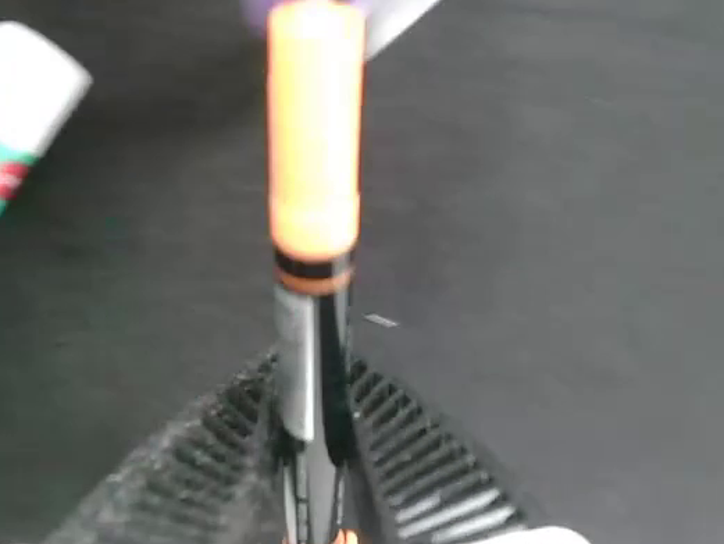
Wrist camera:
> Can you tell how much farther the camera is from the spot at pixel (560, 309) than from the spot at pixel (367, 178)? (Unit: cm)
Around 4.0 centimeters
> Can you tell how much farther the camera is from the spot at pixel (513, 68) than from the spot at pixel (252, 80)? (Unit: cm)
Around 4.0 centimeters
> Can you tell how much farther the camera is from the spot at pixel (677, 322) than from the spot at pixel (484, 56)? (Unit: cm)
Around 5.2 centimeters
